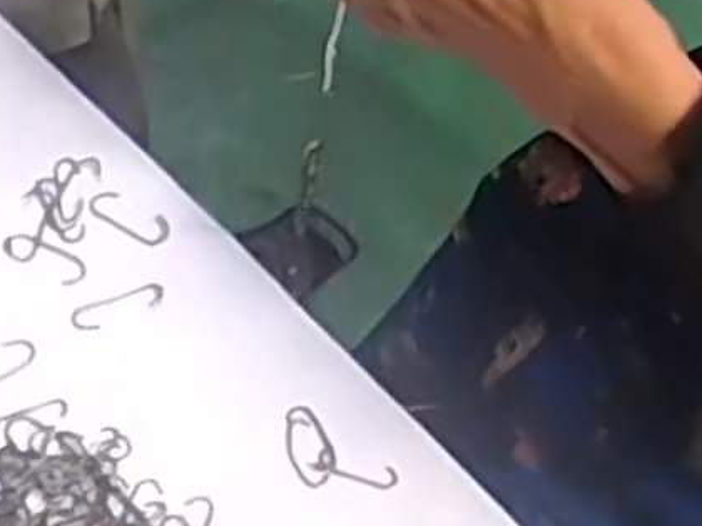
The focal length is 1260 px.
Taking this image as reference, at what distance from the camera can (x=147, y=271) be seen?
0.58 m

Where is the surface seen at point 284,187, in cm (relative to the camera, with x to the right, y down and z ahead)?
(-8.4, -9.6, 160.2)

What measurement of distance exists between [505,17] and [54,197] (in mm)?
294

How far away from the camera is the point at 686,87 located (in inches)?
15.33

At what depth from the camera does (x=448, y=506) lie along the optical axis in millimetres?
525

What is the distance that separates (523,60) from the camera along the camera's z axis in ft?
1.31

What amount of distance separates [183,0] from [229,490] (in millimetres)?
1160

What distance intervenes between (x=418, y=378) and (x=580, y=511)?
23.2 cm

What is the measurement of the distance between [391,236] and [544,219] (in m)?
0.68

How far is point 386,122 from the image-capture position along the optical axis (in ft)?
4.55

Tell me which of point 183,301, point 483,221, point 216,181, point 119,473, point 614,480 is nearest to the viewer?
point 119,473

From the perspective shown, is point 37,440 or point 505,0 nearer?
point 505,0

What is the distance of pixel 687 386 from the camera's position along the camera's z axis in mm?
616

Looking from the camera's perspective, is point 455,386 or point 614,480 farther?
point 455,386

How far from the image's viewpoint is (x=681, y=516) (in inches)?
23.77

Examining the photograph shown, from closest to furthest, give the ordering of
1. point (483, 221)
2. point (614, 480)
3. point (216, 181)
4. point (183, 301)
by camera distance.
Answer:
point (183, 301) → point (614, 480) → point (483, 221) → point (216, 181)

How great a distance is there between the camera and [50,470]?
0.52 m

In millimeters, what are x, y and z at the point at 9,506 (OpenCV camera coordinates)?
(-136, 97, 507)

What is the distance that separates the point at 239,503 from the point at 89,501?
0.06 metres

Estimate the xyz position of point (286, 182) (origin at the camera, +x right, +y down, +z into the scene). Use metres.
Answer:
(-0.082, -0.102, 1.599)

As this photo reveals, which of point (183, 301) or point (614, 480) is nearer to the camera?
point (183, 301)

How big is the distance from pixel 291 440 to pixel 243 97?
43.39 inches

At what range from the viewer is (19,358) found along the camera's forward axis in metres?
0.55
